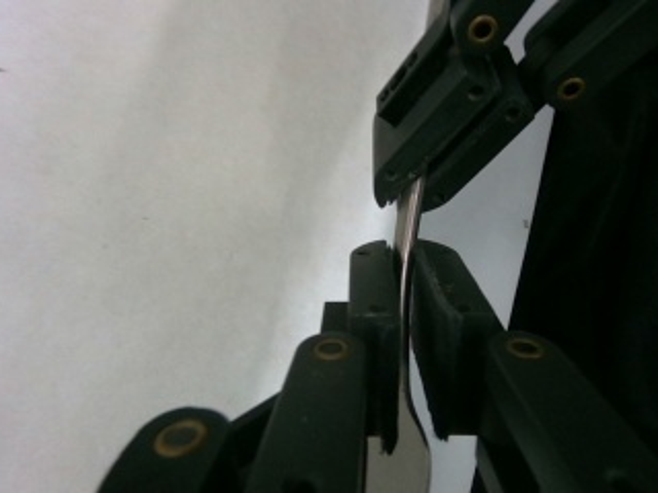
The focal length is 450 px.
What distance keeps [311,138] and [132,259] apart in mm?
73

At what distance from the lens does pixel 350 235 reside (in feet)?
0.522

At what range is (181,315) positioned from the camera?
0.496 ft

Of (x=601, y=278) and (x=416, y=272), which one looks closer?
(x=416, y=272)

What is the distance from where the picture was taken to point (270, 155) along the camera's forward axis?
16.0cm

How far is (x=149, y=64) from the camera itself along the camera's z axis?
16.1cm

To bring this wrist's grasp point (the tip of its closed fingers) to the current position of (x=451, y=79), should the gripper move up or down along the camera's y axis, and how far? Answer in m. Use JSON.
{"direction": "up", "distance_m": 0.037}

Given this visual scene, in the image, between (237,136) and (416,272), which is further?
(237,136)

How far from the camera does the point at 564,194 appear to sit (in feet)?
0.697

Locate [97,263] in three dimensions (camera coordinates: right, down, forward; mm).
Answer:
(-75, 6, 151)

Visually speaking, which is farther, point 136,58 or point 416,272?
point 136,58

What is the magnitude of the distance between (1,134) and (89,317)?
67mm

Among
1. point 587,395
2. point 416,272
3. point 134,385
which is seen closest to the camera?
point 587,395

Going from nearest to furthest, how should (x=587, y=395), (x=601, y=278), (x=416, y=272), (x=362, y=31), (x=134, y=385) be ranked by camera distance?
(x=587, y=395)
(x=416, y=272)
(x=134, y=385)
(x=362, y=31)
(x=601, y=278)

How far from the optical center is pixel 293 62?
6.51 inches

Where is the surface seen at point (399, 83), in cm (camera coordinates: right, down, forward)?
(1.4, -3.3, 8.9)

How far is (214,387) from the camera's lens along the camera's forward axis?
0.490 ft

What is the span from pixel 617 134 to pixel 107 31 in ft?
0.756

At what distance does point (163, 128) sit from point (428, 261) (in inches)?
4.54

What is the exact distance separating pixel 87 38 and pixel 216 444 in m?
0.160

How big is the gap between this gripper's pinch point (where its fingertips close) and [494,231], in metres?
0.069

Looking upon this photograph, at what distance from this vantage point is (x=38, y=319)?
0.485 ft

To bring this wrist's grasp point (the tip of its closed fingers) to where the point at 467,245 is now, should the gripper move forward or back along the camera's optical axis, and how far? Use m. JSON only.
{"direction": "forward", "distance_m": 0.050}

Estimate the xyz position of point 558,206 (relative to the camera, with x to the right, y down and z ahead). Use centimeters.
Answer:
(11.4, -2.0, 21.3)

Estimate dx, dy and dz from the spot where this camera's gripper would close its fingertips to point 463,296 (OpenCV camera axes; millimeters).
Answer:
(4, 1, -40)

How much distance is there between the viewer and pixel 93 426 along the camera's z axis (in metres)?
0.145

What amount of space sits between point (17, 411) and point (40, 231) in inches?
2.22
